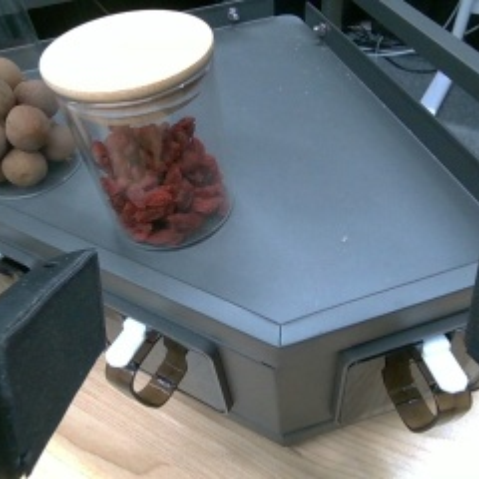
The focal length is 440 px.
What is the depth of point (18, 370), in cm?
6.4
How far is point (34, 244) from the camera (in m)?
0.205
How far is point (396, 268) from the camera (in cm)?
19.4
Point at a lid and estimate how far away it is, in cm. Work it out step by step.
Position in the image: (130, 54)
Opposite edges: (41, 73), (213, 39)
Size in the image = sqrt((213 - 41)^2 + (73 - 39)^2) = 175 px
Physical size ≈ 6.5 cm
Distance from the camera = focal length * physical size / size in the image = 440 * 6.5 / 175 = 16.3 cm
